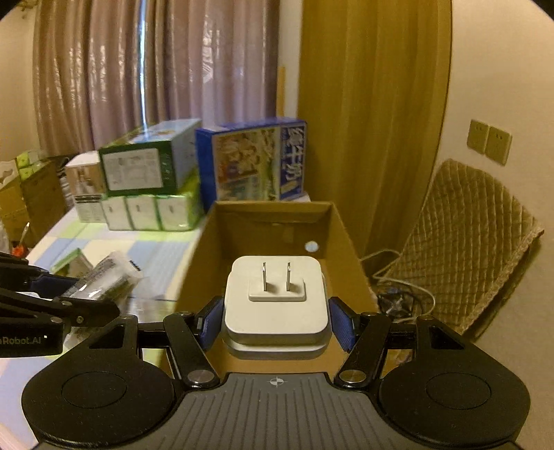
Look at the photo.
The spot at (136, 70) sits 1.128 meters from the camera.
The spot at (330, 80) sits 0.616 meters from the camera.
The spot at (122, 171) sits 0.510 meters from the camera.
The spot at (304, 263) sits 0.143 meters from the camera.
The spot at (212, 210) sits 0.430 meters from the camera.
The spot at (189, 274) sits 0.305 meters from the camera.
